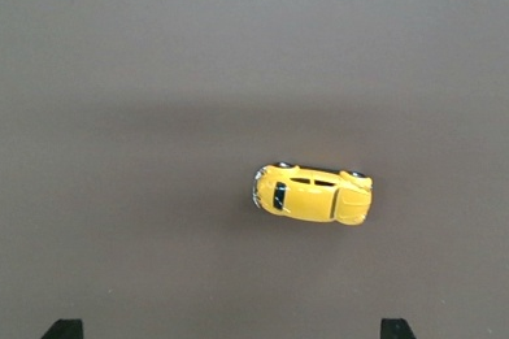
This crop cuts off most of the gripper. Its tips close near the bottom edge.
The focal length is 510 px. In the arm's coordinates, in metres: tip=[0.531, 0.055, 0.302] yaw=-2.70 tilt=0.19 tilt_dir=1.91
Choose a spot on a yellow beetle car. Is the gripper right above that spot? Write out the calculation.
Yellow beetle car: pixel (317, 195)
Where the gripper would land: (259, 110)
Error right in the image ≈ 0.051 m
Error up in the image ≈ -0.070 m
Image right, in the arm's axes = (cos(yaw), sin(yaw)) = (cos(-2.70), sin(-2.70)) = (-0.904, -0.427)
Image up, in the arm's axes = (-sin(yaw), cos(yaw)) = (0.427, -0.904)
Move = error right × image right + error up × image up = 0.051 × (-0.904, -0.427) + (-0.070) × (0.427, -0.904) = (-0.076, 0.042) m
Target = tip + move = (0.531, 0.055) + (-0.076, 0.042) = (0.455, 0.097) m
Distance to move = √((-0.076)² + 0.042²) = 0.087 m
Lined up (within 0.02 m)? 0.087 ≥ 0.02, so no
